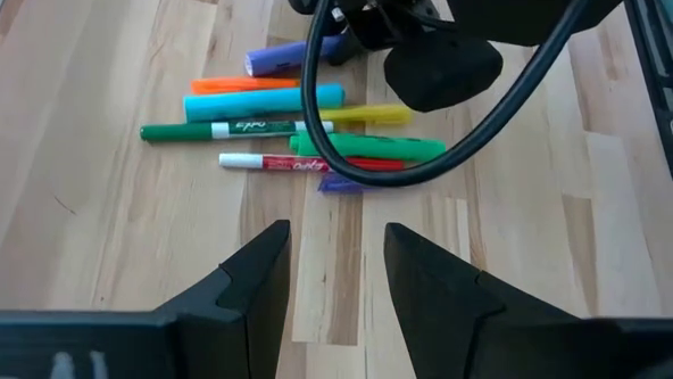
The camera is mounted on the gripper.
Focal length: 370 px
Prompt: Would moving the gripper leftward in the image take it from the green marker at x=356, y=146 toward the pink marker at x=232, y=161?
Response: yes

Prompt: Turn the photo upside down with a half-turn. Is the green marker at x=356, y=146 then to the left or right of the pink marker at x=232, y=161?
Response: left

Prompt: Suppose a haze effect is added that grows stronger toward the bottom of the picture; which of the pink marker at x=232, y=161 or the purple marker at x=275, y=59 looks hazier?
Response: the pink marker

